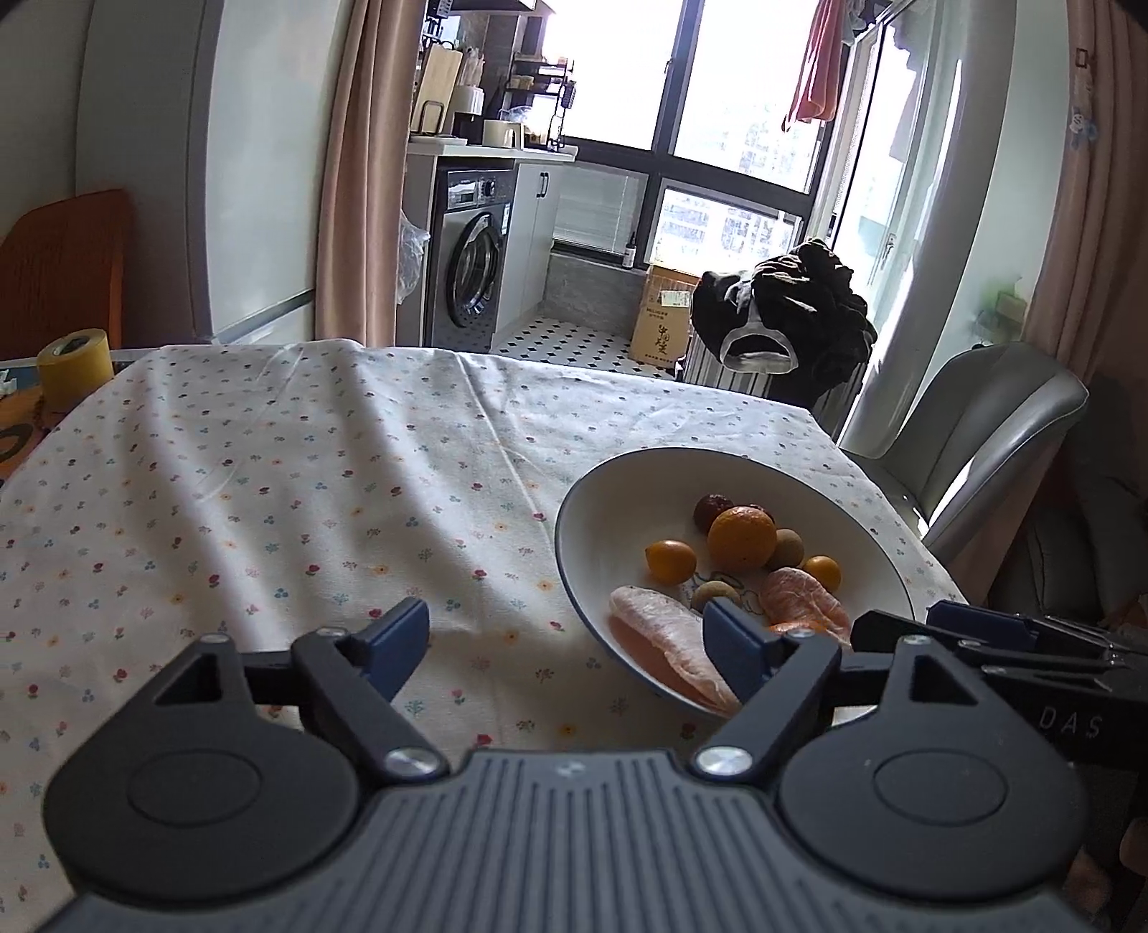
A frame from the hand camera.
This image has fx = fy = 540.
### If the centre marker had to be moved to sit on the cloth near x=265, y=494, should the marker go right or left?
left

### If the left and right halves of the photo were swapped, would the part of the cloth near x=265, y=494 end up in the left half?
no

